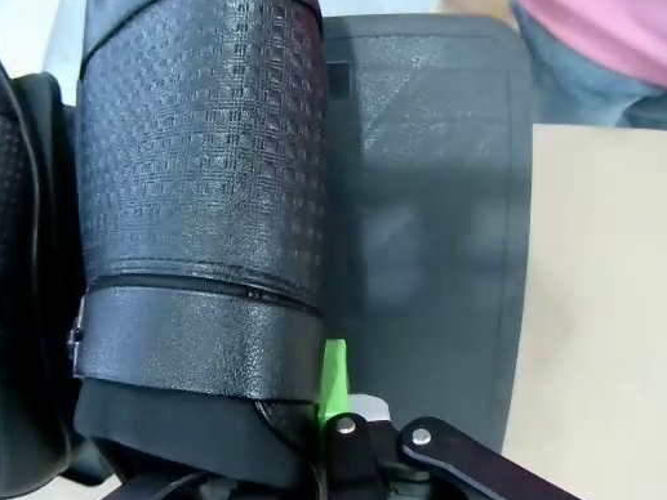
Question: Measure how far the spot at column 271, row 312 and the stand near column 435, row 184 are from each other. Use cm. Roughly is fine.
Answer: 11

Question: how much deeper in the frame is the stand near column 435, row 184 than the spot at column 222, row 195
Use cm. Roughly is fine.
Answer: 9

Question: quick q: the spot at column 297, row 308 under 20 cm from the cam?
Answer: yes

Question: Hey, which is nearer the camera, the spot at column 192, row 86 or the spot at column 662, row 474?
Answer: spot at column 192, row 86

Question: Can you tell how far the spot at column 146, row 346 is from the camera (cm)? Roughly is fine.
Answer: 9

